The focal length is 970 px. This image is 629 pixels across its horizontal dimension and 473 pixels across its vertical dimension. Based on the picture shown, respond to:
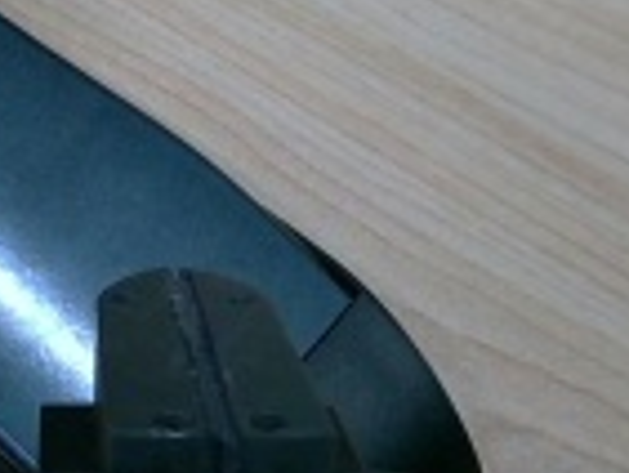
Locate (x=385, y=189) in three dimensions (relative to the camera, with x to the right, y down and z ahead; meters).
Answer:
(0.010, -0.007, 0.150)

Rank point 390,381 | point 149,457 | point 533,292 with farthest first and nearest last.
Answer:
point 533,292 > point 390,381 > point 149,457

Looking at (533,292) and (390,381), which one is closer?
(390,381)

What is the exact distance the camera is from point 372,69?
16.2cm

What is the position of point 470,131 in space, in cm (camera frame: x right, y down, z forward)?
(2.2, -1.6, 15.6)

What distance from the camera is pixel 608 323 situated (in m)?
0.14

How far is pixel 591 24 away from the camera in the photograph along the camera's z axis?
169 mm

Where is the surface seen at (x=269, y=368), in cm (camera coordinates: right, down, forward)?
(-0.4, 1.1, 7.9)

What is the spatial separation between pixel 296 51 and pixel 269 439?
0.10m

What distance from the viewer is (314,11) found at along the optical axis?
0.17 meters

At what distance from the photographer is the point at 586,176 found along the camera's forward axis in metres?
0.15

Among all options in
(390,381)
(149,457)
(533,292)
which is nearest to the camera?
(149,457)

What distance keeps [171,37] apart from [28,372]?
0.07 meters

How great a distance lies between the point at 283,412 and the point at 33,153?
7.3 cm

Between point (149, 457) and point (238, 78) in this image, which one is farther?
point (238, 78)

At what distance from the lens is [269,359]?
0.08 metres

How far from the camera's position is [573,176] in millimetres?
153

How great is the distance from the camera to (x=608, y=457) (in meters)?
0.13

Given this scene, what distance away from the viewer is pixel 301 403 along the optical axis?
7.4 centimetres

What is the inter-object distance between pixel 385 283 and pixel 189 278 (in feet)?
0.17

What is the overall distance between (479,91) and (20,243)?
0.250 ft

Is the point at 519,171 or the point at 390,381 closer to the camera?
the point at 390,381
